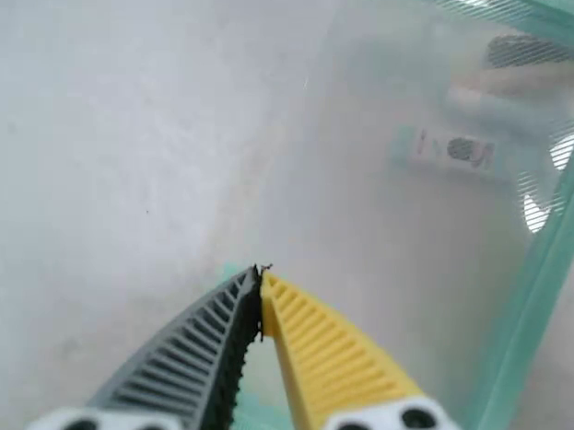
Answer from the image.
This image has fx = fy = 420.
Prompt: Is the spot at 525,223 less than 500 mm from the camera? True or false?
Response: True

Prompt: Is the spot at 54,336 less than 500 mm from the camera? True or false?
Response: True

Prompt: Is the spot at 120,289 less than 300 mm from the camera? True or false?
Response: True

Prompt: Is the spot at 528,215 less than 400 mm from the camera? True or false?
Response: True

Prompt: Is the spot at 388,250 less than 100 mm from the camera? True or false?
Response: False

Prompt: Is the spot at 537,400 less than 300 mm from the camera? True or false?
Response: True

